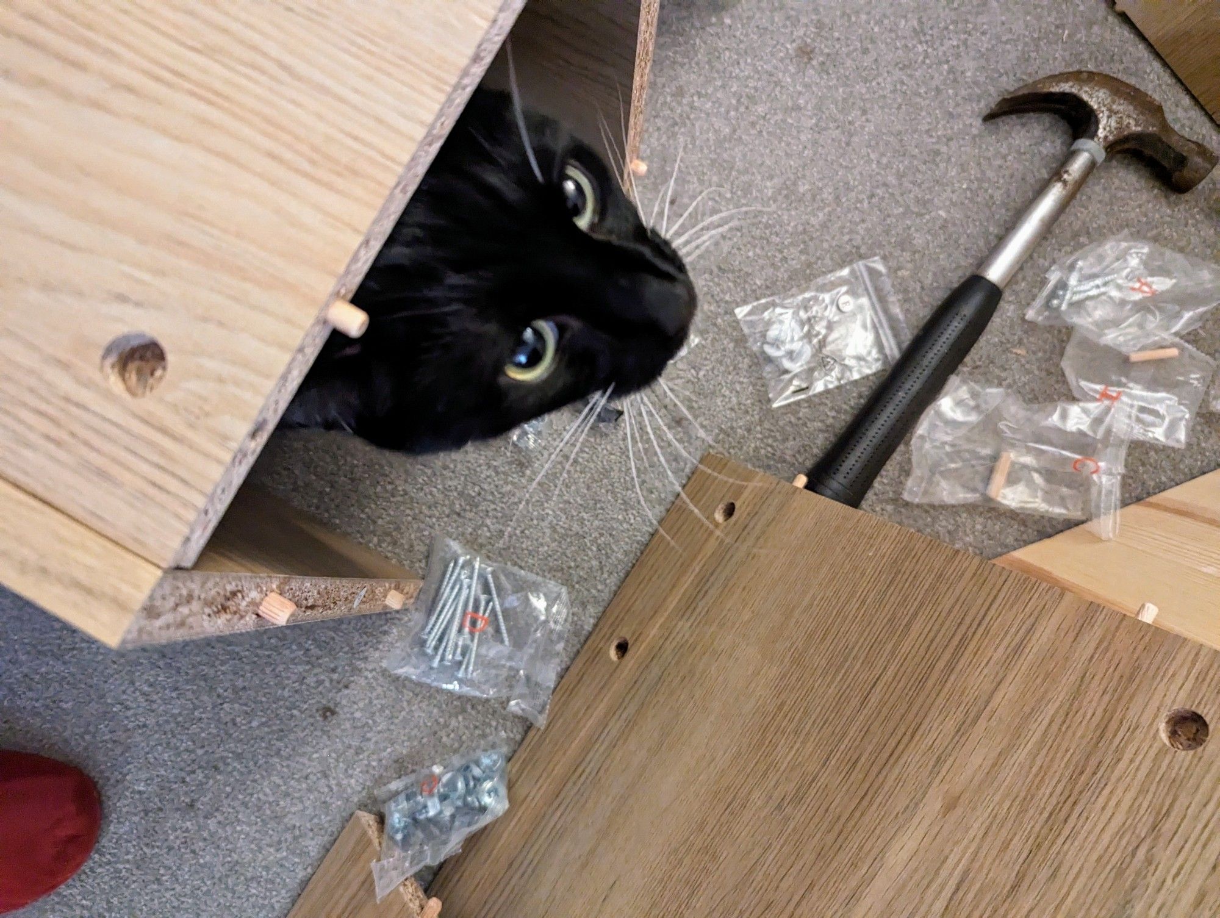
Input: Planning a pinch grasp on the bag of cam lock fitting @ x=826, y=332: how wide is it (cm)?
Output: 5.8cm
Input: Estimate the true distance between the black rubber hammer grip @ x=905, y=392 and the bag of metal bolts @ x=485, y=631. Give it in cm.
Output: 26.2cm
Input: What's the end-to-end length of the silver bolt @ x=461, y=615 (cm)?
Output: 6.1cm
Input: What would you say the width of the bag of metal bolts @ x=485, y=631 is (cm)?
Output: 7.8cm
Input: Any idea how wide the silver bolt @ x=461, y=615 is (cm)?
Output: 0.6cm
Input: I need the length of the bag of cam lock fitting @ x=826, y=332. Give it in cm.
Output: 8.4cm
